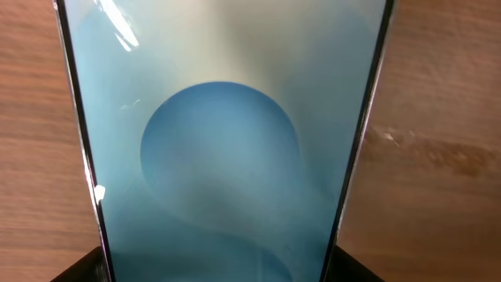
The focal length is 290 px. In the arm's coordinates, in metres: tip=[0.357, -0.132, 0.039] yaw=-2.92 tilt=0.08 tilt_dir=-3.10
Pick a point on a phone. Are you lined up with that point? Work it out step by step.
Phone: pixel (223, 85)
Spot straight below the gripper: (215, 261)
Offset right in the picture ≈ 0.002 m
Offset up in the picture ≈ 0.057 m
Picture right, in the arm's axes = (cos(yaw), sin(yaw)) = (cos(-2.92), sin(-2.92)) = (-0.976, -0.220)
Picture up, in the arm's axes = (-sin(yaw), cos(yaw)) = (0.220, -0.976)
Move = offset right · picture right + offset up · picture up = 0.002 · (-0.976, -0.220) + 0.057 · (0.220, -0.976) = (0.011, -0.056) m
Goal = tip + move = (0.357, -0.132) + (0.011, -0.056) = (0.368, -0.188) m
Length of the move = √(0.011² + (-0.056)²) = 0.057 m
Lined up (within 0.02 m)? 0.057 ≥ 0.02, so no
